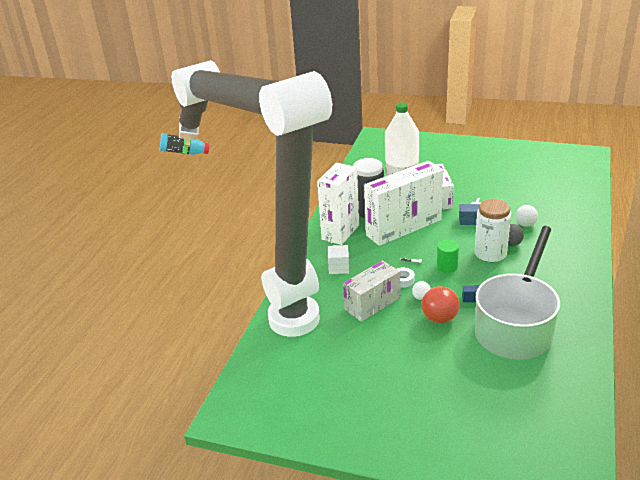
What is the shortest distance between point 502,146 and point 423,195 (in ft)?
1.752

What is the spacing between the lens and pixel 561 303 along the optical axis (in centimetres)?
163.6

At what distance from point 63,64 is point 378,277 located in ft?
14.186

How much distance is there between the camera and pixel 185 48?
489.0 cm

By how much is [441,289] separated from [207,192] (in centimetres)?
241.6

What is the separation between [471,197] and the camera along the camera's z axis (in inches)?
79.87

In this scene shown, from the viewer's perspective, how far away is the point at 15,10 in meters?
5.066

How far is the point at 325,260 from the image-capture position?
71.96 inches

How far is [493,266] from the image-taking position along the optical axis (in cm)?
176.4

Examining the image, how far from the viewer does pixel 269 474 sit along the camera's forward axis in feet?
7.593

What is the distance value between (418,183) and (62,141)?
3.203 meters

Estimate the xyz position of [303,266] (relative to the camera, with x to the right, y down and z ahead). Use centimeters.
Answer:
(-3.5, 5.6, 151.7)

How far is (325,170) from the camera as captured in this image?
3.918 metres

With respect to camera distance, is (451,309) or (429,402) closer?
(429,402)

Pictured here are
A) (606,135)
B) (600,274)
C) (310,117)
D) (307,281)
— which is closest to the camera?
(310,117)

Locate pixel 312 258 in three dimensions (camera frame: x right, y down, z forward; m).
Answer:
(-0.019, 0.047, 1.838)

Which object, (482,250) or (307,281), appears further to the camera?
(482,250)
